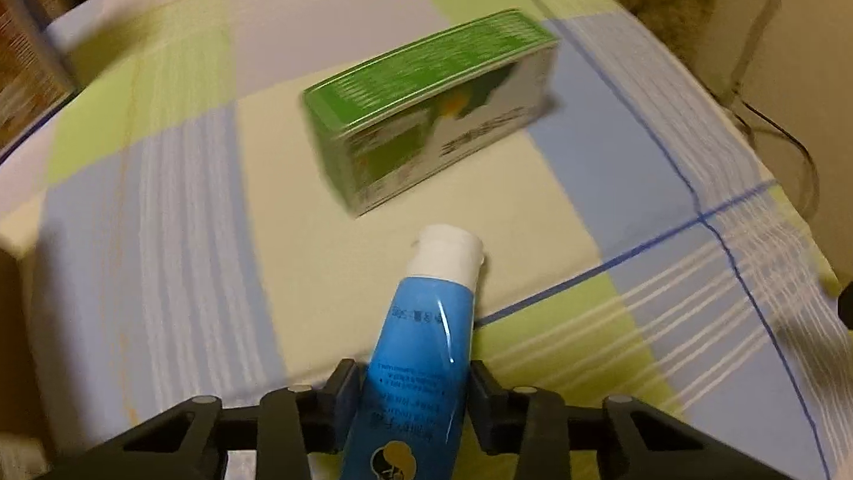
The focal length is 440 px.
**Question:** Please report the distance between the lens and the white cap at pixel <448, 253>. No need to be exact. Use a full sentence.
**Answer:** The white cap at pixel <448, 253> sits 16 centimeters from the camera.

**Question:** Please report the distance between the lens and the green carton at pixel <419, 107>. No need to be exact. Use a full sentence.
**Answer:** The green carton at pixel <419, 107> sits 16 centimeters from the camera.

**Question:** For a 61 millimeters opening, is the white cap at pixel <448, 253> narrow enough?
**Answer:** Yes

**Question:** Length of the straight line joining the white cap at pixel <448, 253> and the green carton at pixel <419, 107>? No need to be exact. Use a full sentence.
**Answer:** Going straight from the white cap at pixel <448, 253> to the green carton at pixel <419, 107> covers 6 centimeters.

